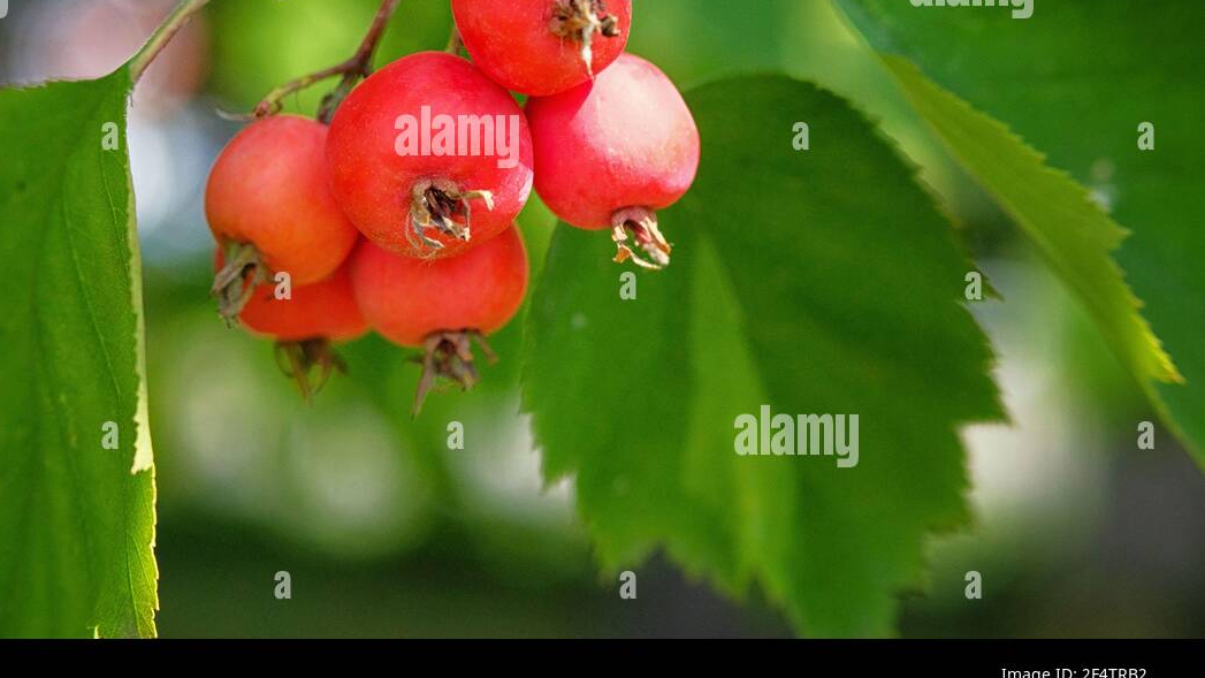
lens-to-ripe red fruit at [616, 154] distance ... 160 mm
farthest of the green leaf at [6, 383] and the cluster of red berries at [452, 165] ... the green leaf
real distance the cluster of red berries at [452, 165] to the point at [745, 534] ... 84 mm
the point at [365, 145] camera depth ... 156 mm
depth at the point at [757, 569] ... 217 mm
